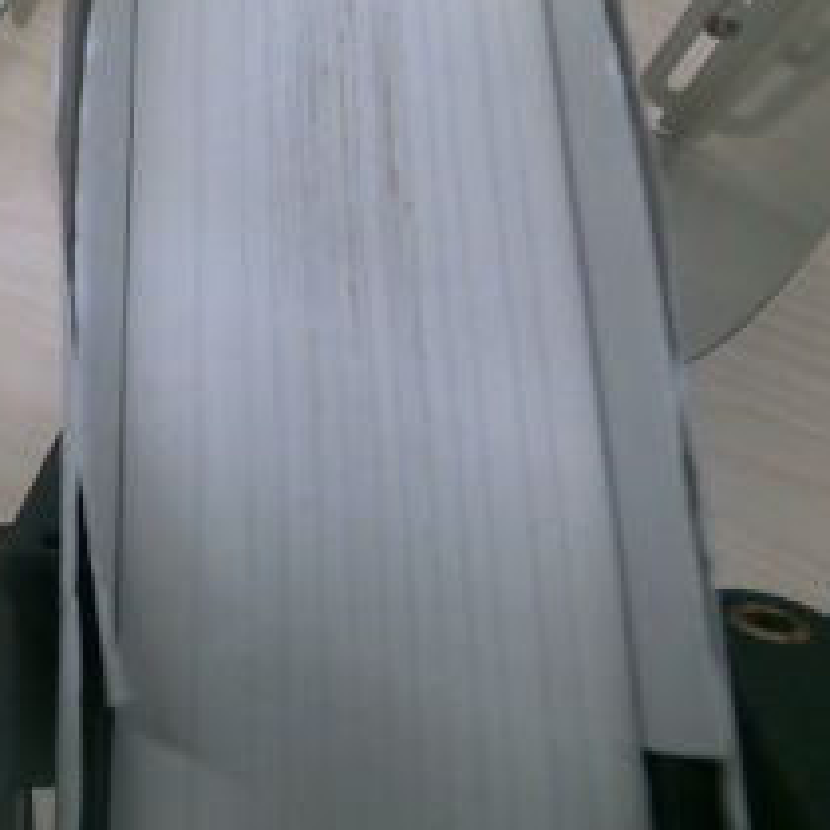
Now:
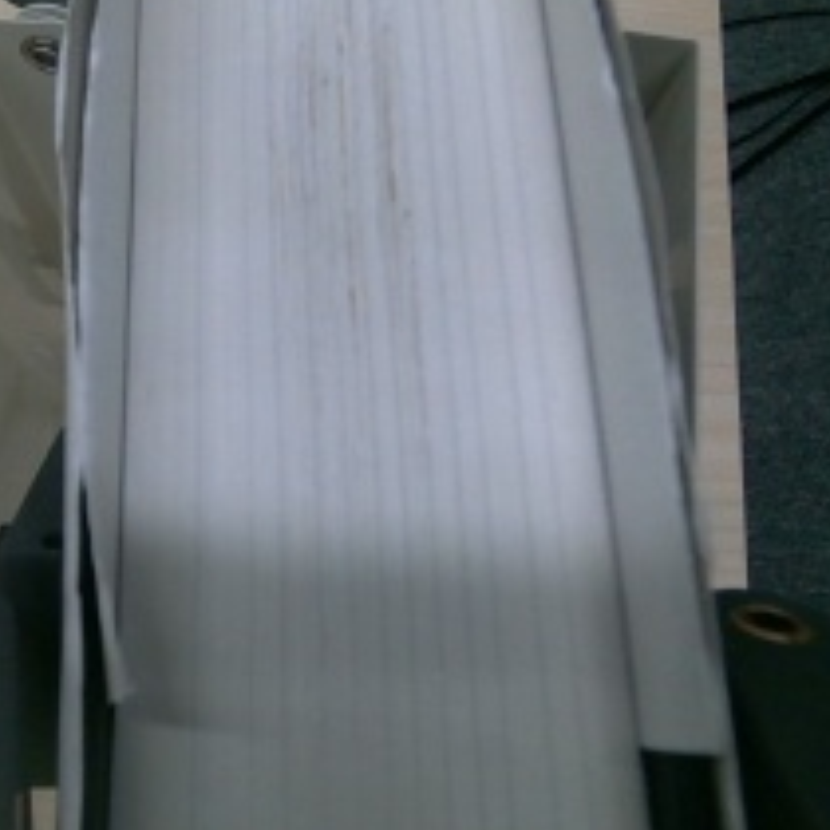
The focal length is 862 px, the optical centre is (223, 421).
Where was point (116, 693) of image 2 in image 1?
moved
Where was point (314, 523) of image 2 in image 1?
moved
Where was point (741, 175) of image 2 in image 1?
out of view
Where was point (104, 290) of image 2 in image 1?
moved
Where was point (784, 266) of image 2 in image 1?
out of view
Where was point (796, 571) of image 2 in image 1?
out of view
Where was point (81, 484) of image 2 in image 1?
on the gripper
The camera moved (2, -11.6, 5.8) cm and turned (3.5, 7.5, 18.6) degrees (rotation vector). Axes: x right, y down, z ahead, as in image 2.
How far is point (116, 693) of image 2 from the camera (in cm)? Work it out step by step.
Same point in image 1: it moved, so can't triangulate
Depth ≈ 6.9 cm
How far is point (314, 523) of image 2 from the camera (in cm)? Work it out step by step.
Same point in image 1: it moved, so can't triangulate
Depth ≈ 7.2 cm
